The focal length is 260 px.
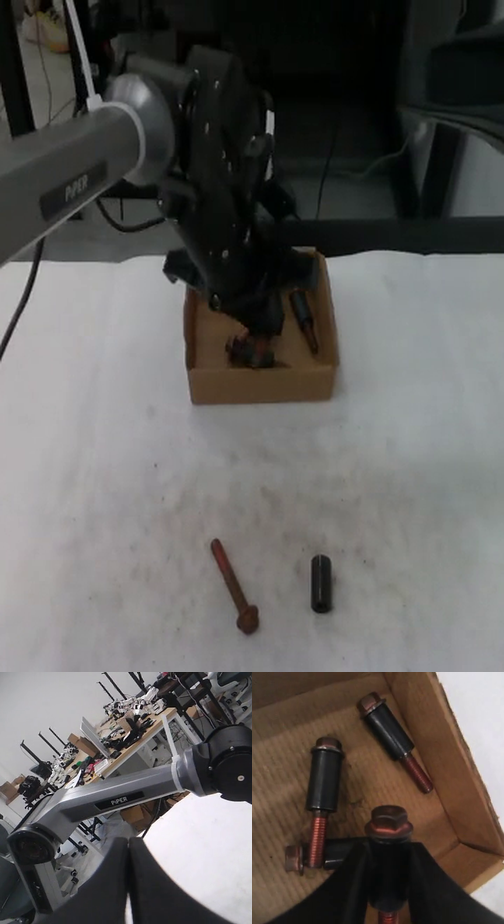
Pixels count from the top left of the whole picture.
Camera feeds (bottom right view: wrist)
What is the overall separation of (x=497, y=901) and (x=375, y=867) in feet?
0.472

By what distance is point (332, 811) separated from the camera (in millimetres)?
148

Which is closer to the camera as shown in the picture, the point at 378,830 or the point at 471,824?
the point at 378,830

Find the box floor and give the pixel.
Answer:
(262,777)

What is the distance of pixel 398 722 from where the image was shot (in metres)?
0.162

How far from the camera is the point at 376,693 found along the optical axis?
158 mm

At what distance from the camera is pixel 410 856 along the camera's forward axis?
4.07 inches

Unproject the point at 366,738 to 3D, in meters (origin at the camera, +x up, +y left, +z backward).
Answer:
(0.039, 0.008, -0.171)

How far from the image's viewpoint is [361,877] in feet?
0.286

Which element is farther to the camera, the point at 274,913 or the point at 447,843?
the point at 447,843

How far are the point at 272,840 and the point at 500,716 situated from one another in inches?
7.53

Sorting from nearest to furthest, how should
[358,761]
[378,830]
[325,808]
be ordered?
[378,830]
[325,808]
[358,761]

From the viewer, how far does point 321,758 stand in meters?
0.145

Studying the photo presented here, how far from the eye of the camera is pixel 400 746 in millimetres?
162

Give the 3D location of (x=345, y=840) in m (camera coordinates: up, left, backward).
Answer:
(-0.025, 0.019, -0.156)

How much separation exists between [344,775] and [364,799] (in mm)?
20

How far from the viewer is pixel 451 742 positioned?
15.2 centimetres

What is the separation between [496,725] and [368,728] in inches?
4.22

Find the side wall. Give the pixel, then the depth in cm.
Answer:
[446, 742], 15.6 cm
